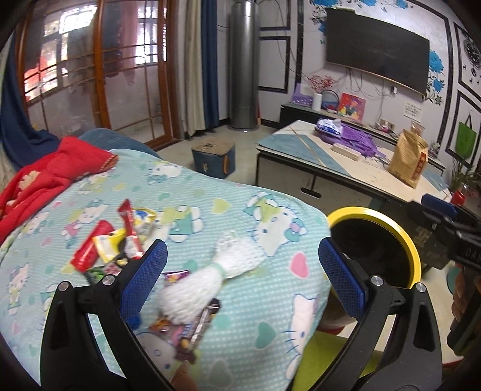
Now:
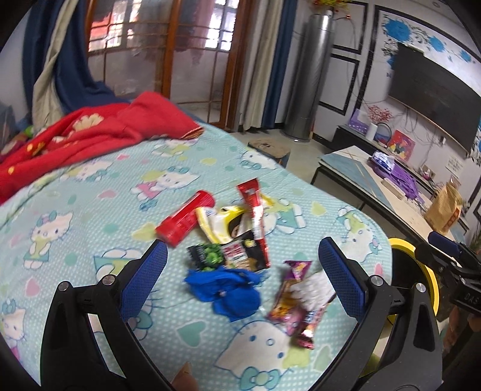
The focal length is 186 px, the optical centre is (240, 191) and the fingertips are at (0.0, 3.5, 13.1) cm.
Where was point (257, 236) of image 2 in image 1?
[132, 254]
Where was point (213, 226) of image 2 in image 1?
[105, 251]
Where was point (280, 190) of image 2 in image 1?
[180, 196]
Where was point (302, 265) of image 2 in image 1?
[175, 276]
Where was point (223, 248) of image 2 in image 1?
[104, 270]
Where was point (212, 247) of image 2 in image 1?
[99, 270]
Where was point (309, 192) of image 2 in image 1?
[212, 190]
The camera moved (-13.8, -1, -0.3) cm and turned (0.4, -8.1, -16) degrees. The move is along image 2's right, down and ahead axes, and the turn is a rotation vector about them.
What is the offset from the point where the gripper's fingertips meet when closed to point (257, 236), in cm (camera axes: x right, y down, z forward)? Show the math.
In image 1: (132, 254)
Lens distortion: too large to triangulate
Depth ≈ 21.1 cm
Right of the camera = (x - centre x) · depth / focal length = (257 - 240) · 21.1 / 186 = 1.9 cm
Down from the camera = (y - centre y) · depth / focal length = (236 - 191) · 21.1 / 186 = 5.1 cm
Offset = (right, down, depth) - fingertips = (1.9, 5.1, 21.1) - (0.0, 3.5, 13.1) = (1.9, 1.6, 8.0) cm
Would closing now pinch that exact spot? no
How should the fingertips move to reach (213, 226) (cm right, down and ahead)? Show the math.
In image 1: (105, 251)
Lens distortion: too large to triangulate
Depth ≈ 22.2 cm
Right of the camera = (x - centre x) · depth / focal length = (213 - 240) · 22.2 / 186 = -3.2 cm
Down from the camera = (y - centre y) · depth / focal length = (226 - 191) · 22.2 / 186 = 4.2 cm
Offset = (right, down, depth) - fingertips = (-3.2, 4.2, 22.2) - (0.0, 3.5, 13.1) = (-3.2, 0.7, 9.1) cm
Would closing now pinch that exact spot? no
